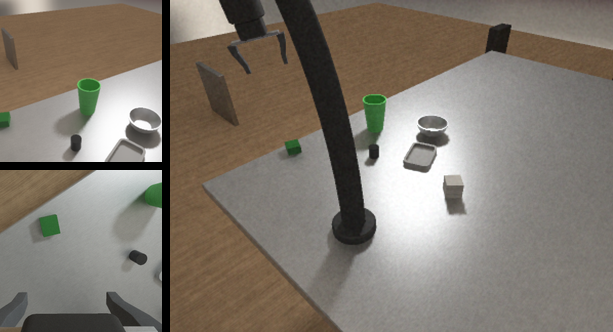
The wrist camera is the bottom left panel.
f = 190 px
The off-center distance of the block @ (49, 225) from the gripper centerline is 27 millimeters to the left.
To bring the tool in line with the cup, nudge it right.
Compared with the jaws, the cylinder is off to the right.
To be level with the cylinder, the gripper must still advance 251 millimeters.
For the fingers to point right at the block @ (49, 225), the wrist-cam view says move up.
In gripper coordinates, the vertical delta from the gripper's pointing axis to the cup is 113 millimeters up.
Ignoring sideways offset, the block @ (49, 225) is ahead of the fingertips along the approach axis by 217 millimeters.
